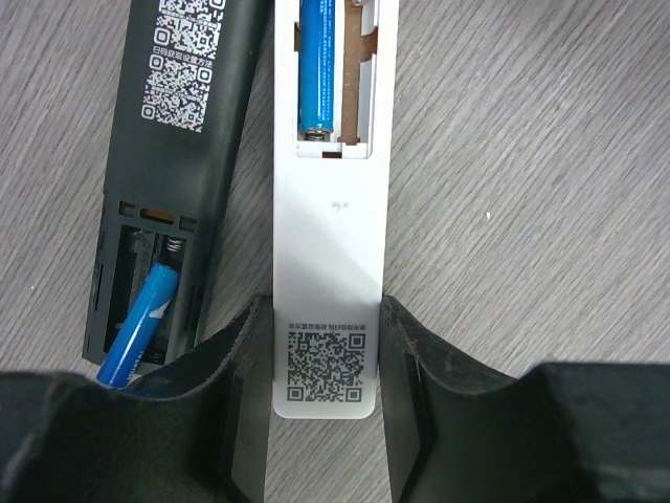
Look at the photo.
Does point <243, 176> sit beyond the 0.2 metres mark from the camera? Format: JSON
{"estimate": false}
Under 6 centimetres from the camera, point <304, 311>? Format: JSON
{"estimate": false}
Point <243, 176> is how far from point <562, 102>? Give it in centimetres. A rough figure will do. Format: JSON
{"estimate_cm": 11}
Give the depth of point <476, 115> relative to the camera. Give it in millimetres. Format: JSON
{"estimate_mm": 142}
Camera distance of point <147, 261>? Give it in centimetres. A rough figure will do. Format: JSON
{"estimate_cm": 14}
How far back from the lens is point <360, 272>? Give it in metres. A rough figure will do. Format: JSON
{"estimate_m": 0.13}
